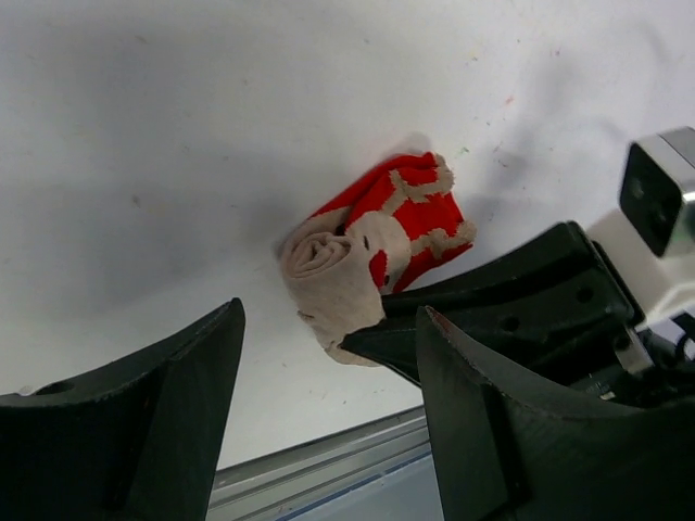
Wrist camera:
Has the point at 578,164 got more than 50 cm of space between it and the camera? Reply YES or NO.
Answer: NO
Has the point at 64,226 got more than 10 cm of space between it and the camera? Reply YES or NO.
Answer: YES
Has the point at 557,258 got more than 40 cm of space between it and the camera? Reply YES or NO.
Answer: NO
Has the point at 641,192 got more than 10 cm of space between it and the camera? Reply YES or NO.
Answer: YES
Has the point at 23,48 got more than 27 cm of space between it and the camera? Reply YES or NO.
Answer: NO
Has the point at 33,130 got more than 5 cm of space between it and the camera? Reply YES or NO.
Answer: YES
